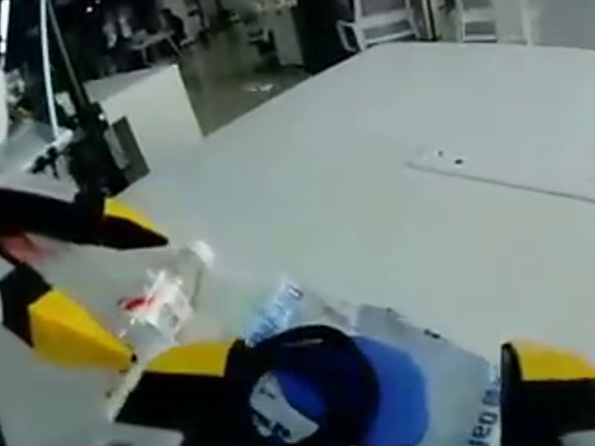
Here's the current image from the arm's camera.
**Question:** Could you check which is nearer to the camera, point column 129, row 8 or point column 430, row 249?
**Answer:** Point column 430, row 249.

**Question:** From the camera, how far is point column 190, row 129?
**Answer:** 2.13 metres.

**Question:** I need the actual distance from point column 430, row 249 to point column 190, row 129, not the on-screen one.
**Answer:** 2.01 metres.

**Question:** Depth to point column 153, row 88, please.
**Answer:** 1.90 metres.

